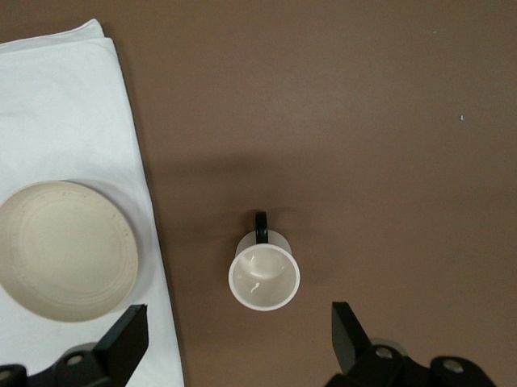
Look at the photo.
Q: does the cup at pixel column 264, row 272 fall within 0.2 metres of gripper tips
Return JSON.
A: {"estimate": false}
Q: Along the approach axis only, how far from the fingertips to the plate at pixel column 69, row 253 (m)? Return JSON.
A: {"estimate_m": 0.320}
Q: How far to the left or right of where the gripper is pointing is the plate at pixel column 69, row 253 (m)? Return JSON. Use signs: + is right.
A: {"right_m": -0.287}
